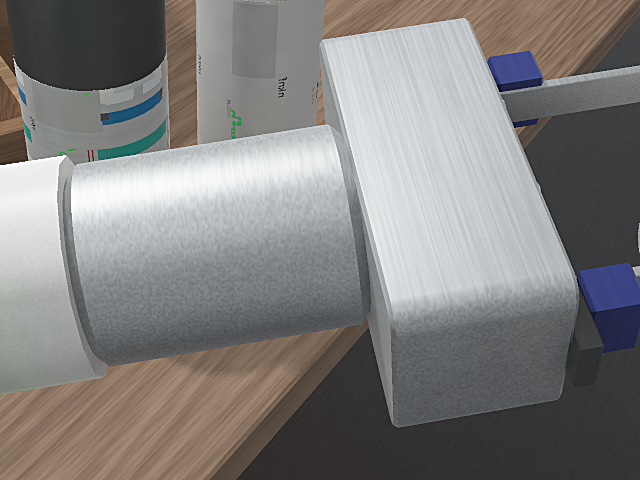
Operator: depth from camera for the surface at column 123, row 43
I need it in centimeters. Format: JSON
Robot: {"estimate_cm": 49.3}
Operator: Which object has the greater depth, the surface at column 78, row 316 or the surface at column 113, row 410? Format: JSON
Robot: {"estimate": "surface at column 113, row 410"}
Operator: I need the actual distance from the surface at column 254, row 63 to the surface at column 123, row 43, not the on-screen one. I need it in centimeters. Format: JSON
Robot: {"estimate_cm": 12.4}
